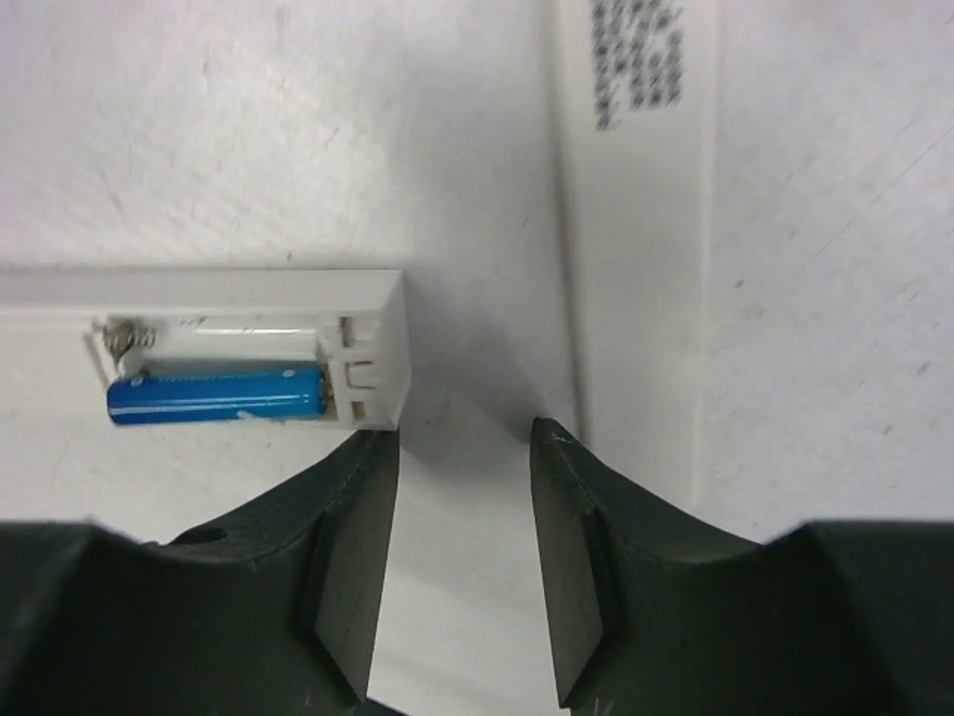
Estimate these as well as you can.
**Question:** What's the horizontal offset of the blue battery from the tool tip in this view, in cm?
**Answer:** Close to 4.1 centimeters to the left.

